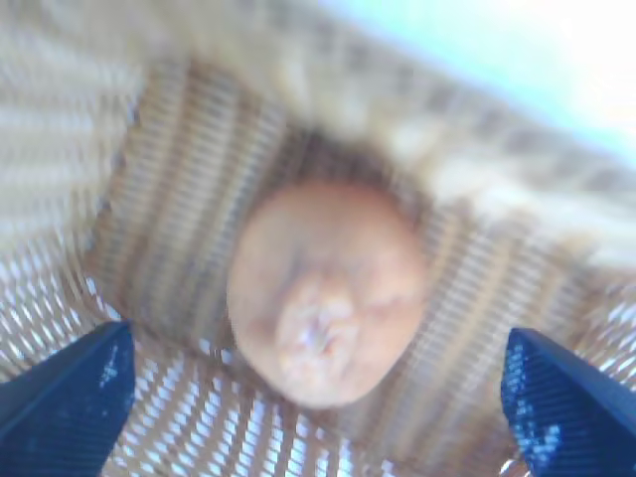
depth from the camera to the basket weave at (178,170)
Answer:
23.7 cm
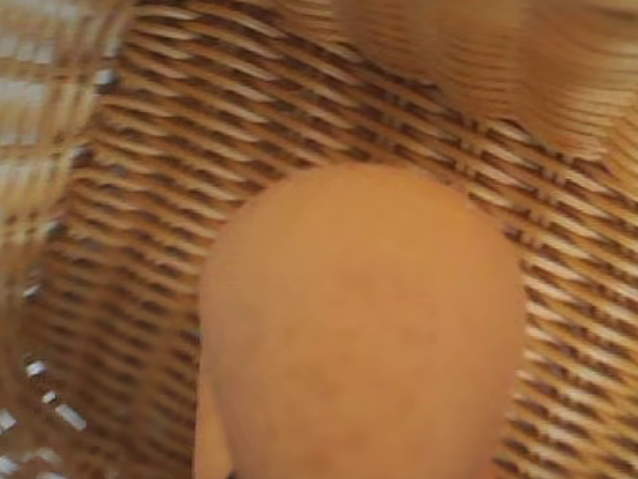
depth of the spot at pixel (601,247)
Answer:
19.2 cm
